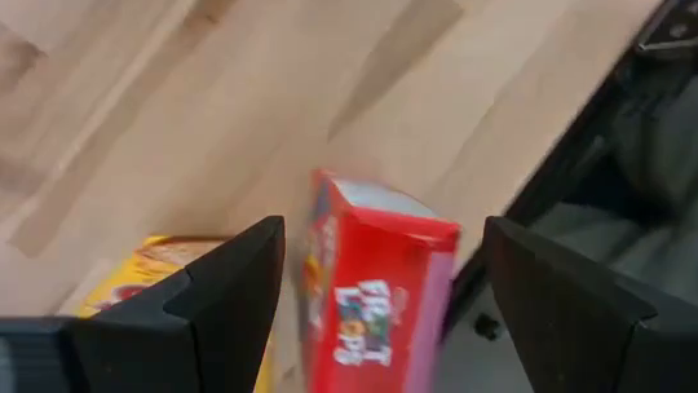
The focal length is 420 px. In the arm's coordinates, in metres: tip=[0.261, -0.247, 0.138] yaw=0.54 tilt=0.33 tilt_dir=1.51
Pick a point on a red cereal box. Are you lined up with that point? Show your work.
Red cereal box: at (375, 283)
Spot straight below the gripper: (366, 216)
Offset right in the picture ≈ 0.003 m
Offset up in the picture ≈ -0.023 m
Picture right, in the arm's axes = (cos(yaw), sin(yaw)) = (cos(0.54), sin(0.54)) = (0.858, 0.514)
Picture up, in the arm's axes = (-sin(yaw), cos(yaw)) = (-0.514, 0.858)
Move = offset right · picture right + offset up · picture up = 0.003 · (0.858, 0.514) + (-0.023) · (-0.514, 0.858) = (0.014, -0.018) m
New position = tip + move = (0.261, -0.247) + (0.014, -0.018) = (0.275, -0.265) m
Length of the move = √(0.014² + (-0.018)²) = 0.023 m
Lined up (within 0.02 m)? 0.023 ≥ 0.02, so no
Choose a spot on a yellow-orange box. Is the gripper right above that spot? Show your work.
Yellow-orange box: at (148, 270)
Spot straight below the gripper: (366, 216)
Offset right in the picture ≈ -0.086 m
Offset up in the picture ≈ -0.035 m
Picture right, in the arm's axes = (cos(yaw), sin(yaw)) = (cos(0.54), sin(0.54)) = (0.858, 0.514)
Picture up, in the arm's axes = (-sin(yaw), cos(yaw)) = (-0.514, 0.858)
Move = offset right · picture right + offset up · picture up = -0.086 · (0.858, 0.514) + (-0.035) · (-0.514, 0.858) = (-0.056, -0.074) m
New position = tip + move = (0.261, -0.247) + (-0.056, -0.074) = (0.205, -0.321) m
Length of the move = √((-0.056)² + (-0.074)²) = 0.093 m
Lined up (within 0.02 m)? 0.093 ≥ 0.02, so no
